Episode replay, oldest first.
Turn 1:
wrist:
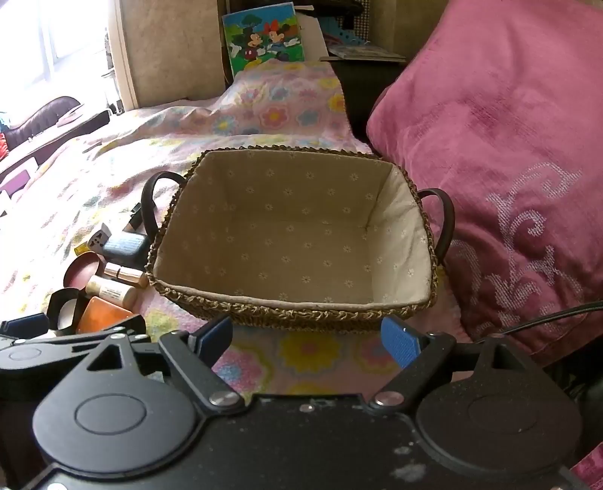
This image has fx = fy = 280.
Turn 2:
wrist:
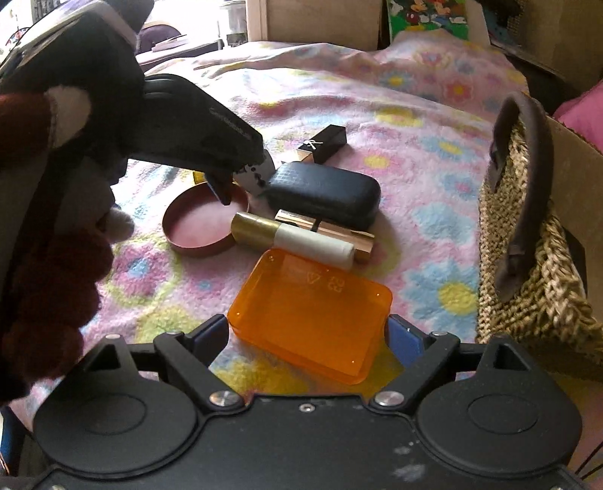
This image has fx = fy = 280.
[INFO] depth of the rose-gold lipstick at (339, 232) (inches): 7.4
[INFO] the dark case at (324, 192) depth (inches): 7.8
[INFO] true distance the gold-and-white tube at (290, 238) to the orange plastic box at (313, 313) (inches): 2.1
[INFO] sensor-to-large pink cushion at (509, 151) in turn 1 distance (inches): 9.9
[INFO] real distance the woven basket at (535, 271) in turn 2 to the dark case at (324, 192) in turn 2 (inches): 5.7
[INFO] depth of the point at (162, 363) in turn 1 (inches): 3.1
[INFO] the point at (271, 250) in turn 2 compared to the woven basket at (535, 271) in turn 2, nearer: woven basket at (535, 271) in turn 2
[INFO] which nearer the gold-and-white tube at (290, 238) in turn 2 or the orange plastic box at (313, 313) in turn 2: orange plastic box
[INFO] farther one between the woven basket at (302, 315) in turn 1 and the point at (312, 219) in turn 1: point at (312, 219) in turn 1
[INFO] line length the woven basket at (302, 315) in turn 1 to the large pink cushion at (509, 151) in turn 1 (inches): 11.6
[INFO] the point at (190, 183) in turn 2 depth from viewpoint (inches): 10.0
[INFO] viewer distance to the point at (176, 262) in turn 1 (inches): 8.9
